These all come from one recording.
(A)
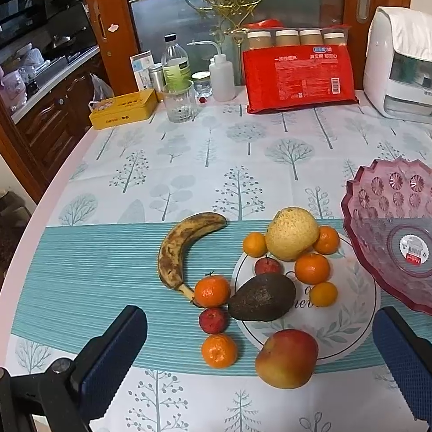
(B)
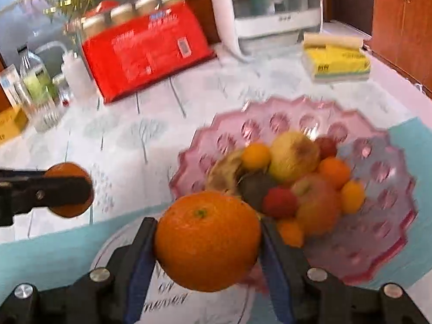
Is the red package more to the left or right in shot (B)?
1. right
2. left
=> 2. left
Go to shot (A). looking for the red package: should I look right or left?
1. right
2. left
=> 1. right
